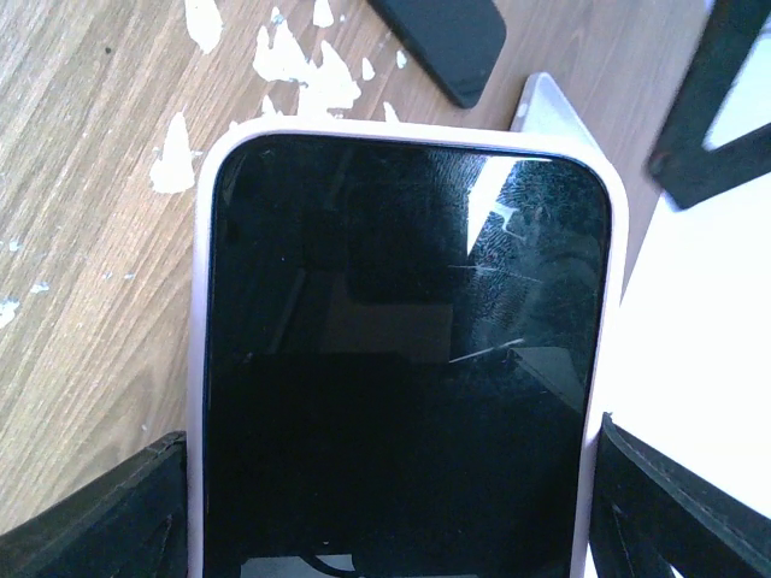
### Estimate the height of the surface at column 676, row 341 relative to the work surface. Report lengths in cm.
6.4 cm.

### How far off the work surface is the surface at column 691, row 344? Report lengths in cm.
7.9 cm.

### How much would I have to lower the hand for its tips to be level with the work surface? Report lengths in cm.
15.9 cm.

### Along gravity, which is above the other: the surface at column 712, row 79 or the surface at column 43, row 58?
The surface at column 712, row 79.

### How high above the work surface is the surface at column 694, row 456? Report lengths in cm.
11.6 cm.

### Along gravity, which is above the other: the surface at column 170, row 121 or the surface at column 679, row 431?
The surface at column 679, row 431.

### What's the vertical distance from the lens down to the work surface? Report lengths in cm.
22.0 cm.

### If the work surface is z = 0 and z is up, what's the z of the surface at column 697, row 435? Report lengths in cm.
11.3 cm.

